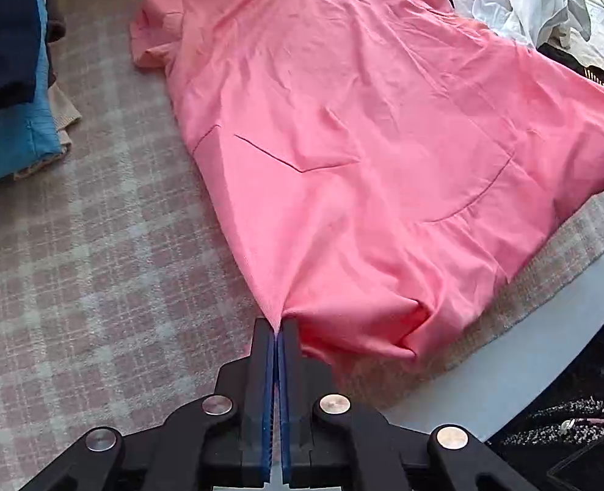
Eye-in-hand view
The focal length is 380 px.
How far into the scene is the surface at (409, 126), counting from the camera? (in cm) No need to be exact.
34cm.
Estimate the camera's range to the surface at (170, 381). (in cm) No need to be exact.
24cm.
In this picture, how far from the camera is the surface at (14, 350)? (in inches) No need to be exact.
8in.
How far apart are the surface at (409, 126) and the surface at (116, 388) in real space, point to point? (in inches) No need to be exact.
13in.
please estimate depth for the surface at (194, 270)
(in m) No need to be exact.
0.27m.
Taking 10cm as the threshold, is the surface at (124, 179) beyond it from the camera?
Yes.
